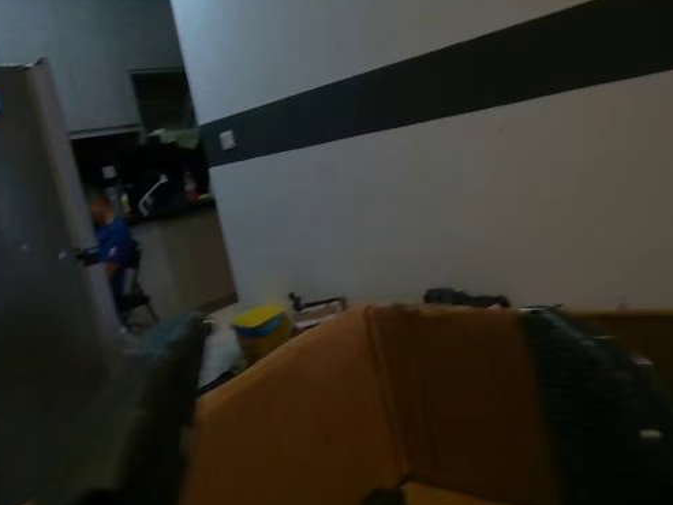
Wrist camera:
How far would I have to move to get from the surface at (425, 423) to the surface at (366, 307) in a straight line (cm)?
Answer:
approximately 11.3 centimetres
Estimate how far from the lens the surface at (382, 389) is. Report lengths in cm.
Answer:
approximately 51.1 centimetres
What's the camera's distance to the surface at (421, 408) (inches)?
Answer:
approximately 19.4 inches
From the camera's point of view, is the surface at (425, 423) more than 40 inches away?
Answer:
no
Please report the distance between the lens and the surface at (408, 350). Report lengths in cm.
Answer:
approximately 48.7 centimetres
